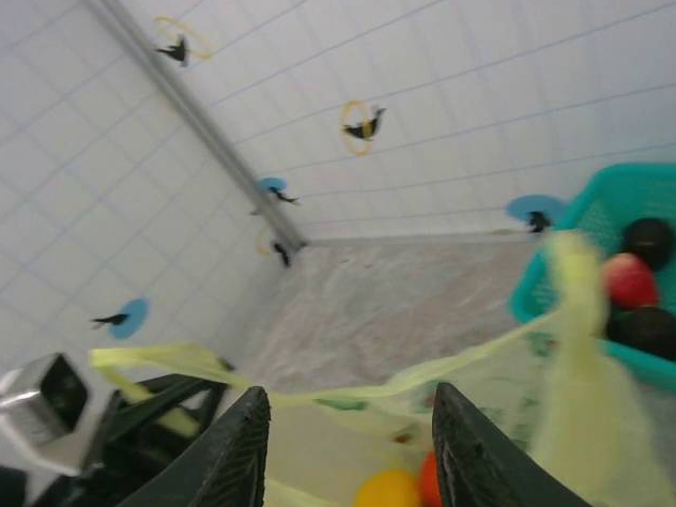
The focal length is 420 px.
Depth estimate for the spot at pixel (448, 64), please. (Unit: mm) 547 mm
how far away is the yellow fruit at (386, 492) from the camera in this shot
(Unit: mm) 445 mm
At what distance from the camera does the spot at pixel (10, 380) appear in mm? 258 mm
Between the spot at pixel (132, 307) and the spot at pixel (290, 37), which is nearer the lens? the spot at pixel (290, 37)
Please tell me the depth of the spot at pixel (191, 208) as seen from the camera. (Unit: mm) 859 mm
So how far away from us is the spot at pixel (334, 236) in this picture in mm? 987 mm
